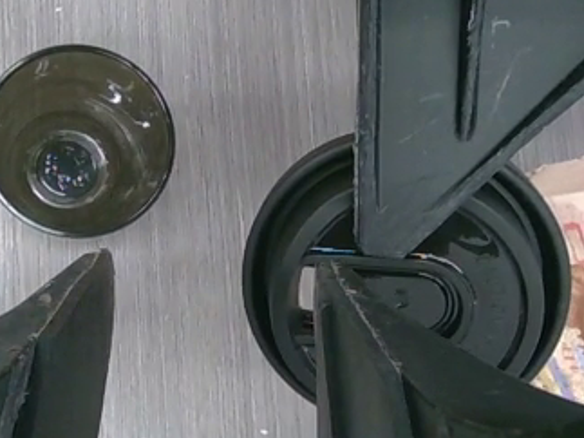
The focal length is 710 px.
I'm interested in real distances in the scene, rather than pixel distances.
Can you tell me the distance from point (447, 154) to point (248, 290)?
0.216ft

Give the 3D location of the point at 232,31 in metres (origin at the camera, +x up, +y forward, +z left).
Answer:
(0.119, 0.443, 0.038)

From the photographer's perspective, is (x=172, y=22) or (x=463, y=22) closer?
(x=463, y=22)

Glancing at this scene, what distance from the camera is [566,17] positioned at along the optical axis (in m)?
0.154

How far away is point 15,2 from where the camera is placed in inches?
15.55

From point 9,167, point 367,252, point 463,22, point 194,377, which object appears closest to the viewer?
point 463,22

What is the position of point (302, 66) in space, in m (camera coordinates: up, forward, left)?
(0.099, 0.460, -0.006)

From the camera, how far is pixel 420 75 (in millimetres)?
161

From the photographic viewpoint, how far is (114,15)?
16.39 inches

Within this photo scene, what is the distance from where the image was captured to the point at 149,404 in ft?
1.338

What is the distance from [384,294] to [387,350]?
9.6 cm

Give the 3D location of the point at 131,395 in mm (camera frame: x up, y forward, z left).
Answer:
(-101, 404, 93)

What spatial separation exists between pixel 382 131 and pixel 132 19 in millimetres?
297

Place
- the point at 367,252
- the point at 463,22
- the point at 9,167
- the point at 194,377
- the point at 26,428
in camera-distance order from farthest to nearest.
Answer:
the point at 194,377 → the point at 9,167 → the point at 367,252 → the point at 463,22 → the point at 26,428

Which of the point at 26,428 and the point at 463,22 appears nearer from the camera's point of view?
the point at 26,428

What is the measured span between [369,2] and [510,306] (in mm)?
88

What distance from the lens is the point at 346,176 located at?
0.620 feet

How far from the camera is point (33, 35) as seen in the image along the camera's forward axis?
1.305 ft

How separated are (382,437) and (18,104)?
12.06 inches

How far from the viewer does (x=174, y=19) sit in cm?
43.0

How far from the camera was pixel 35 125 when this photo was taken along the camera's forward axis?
15.28 inches

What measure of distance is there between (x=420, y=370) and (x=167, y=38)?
0.374m
